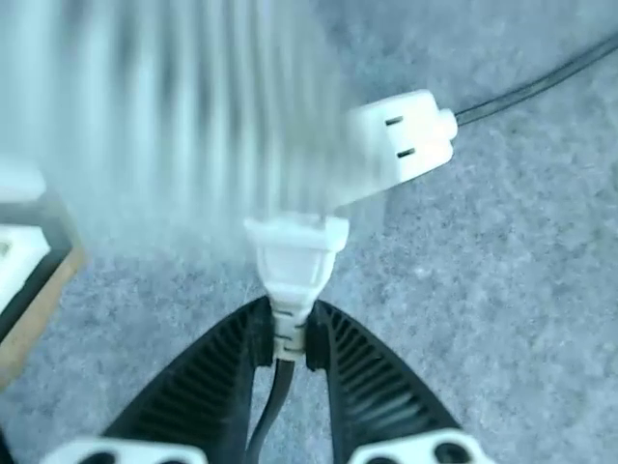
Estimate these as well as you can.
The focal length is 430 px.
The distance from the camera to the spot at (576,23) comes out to 0.17 meters.
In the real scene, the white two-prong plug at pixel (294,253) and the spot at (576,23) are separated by 0.15 meters, point to point.
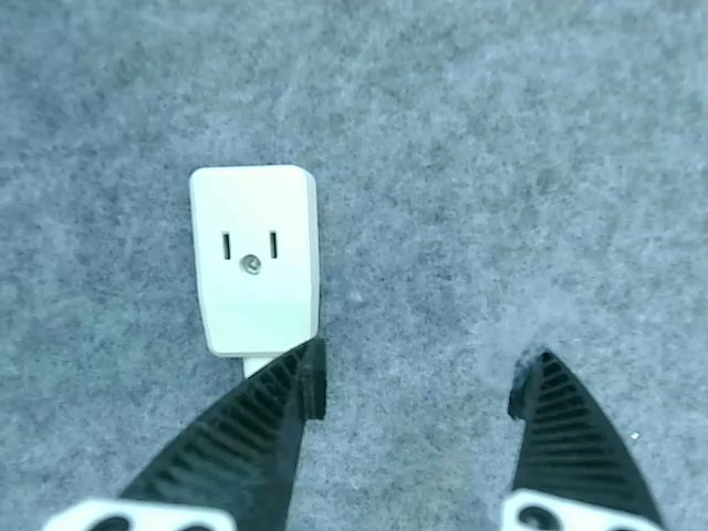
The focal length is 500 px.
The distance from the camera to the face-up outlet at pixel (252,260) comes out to 0.13 meters.
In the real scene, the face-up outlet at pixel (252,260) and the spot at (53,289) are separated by 0.07 meters, point to point.
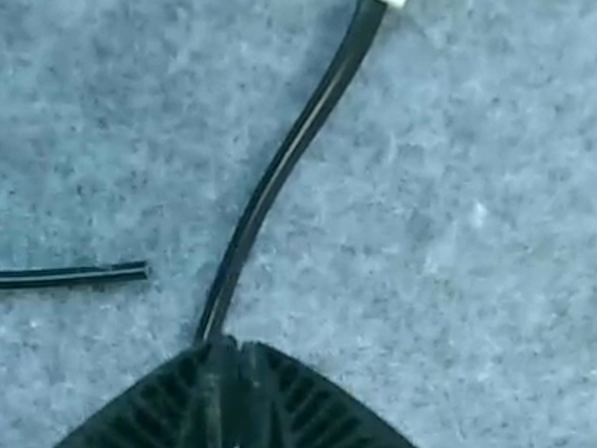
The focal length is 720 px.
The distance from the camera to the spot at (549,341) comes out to 0.14 meters.
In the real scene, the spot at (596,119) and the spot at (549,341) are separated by 0.04 meters, point to point.
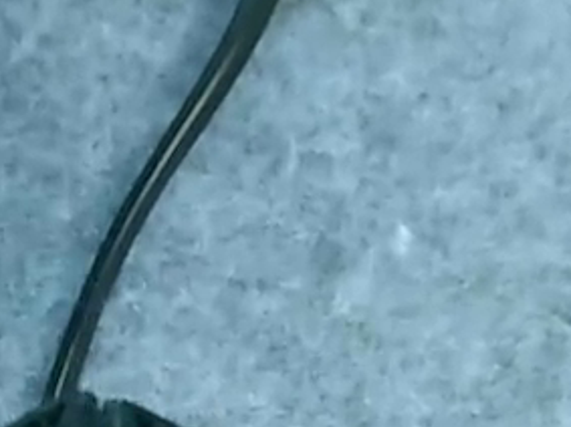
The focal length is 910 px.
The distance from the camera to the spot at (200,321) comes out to 0.14 meters.
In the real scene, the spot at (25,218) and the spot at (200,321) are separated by 0.03 meters, point to point.
